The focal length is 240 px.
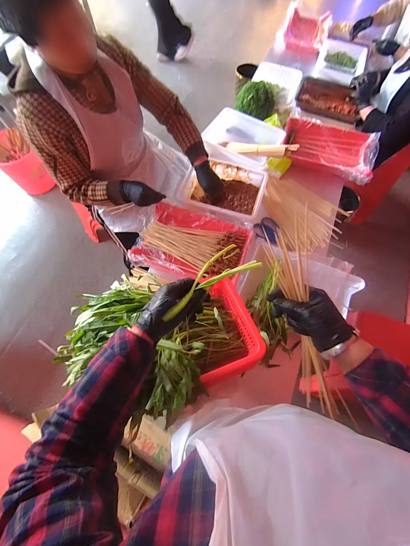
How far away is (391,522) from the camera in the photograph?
6.13 inches

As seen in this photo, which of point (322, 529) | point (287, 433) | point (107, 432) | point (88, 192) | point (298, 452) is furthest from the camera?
point (88, 192)

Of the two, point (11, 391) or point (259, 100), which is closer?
point (259, 100)

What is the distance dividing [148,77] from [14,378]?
1517mm

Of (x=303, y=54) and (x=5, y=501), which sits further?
(x=303, y=54)

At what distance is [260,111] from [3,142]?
1.452m

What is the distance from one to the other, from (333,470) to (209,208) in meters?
0.820

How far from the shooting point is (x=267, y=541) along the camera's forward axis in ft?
0.498

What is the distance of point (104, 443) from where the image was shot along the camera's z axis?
29.3cm

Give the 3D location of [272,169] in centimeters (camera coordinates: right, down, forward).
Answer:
(29.2, -44.4, 103.1)

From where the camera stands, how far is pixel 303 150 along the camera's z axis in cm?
112.5

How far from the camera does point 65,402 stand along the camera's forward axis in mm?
297

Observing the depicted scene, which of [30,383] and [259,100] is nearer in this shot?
[259,100]

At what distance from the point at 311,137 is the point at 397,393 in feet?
3.851

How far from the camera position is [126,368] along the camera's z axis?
314 millimetres

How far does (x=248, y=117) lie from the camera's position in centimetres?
108.2

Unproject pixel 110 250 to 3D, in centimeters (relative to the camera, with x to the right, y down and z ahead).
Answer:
(-59.0, -13.7, 148.9)

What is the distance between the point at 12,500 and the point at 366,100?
5.486 feet

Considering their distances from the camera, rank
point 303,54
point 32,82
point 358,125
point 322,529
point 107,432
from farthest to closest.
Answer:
point 303,54, point 358,125, point 32,82, point 107,432, point 322,529

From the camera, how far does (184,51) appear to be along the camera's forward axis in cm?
202.9

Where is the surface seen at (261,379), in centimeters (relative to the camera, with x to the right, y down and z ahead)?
(18.1, 34.0, 76.1)

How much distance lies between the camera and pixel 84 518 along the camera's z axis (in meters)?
0.211

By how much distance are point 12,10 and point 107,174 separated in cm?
41.8
